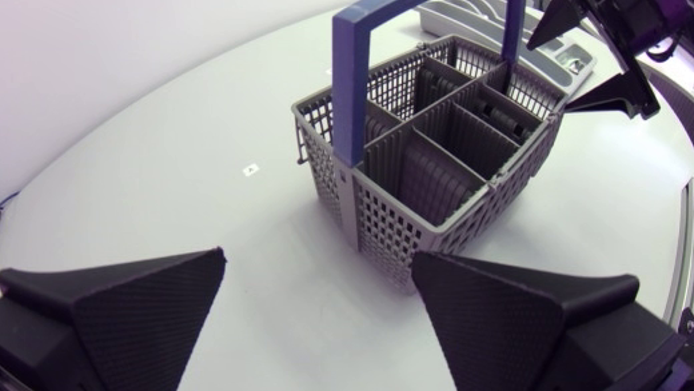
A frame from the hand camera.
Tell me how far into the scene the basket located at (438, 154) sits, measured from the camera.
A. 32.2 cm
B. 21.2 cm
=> B. 21.2 cm
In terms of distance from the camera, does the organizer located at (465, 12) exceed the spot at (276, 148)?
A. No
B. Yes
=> B. Yes
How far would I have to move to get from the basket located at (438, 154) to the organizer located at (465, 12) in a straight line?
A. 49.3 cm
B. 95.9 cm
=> A. 49.3 cm
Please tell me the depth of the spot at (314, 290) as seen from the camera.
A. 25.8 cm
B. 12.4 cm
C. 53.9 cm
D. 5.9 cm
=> A. 25.8 cm
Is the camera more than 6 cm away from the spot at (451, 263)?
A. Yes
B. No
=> A. Yes
